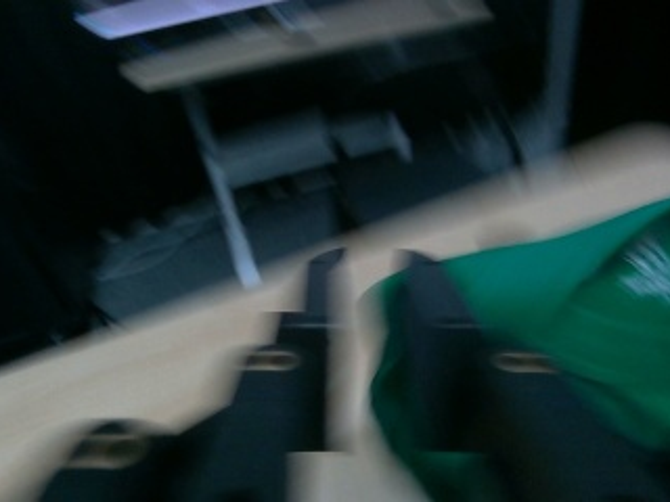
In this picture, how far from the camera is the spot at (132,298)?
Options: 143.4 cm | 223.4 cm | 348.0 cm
143.4 cm
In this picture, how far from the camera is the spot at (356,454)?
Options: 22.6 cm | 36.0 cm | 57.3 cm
22.6 cm
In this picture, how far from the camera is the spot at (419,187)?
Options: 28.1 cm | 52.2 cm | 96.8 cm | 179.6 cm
96.8 cm
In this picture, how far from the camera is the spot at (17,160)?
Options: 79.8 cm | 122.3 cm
122.3 cm
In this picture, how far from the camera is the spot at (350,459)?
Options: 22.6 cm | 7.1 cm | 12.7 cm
22.6 cm
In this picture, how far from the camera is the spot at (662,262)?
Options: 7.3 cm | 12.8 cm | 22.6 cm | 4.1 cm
12.8 cm
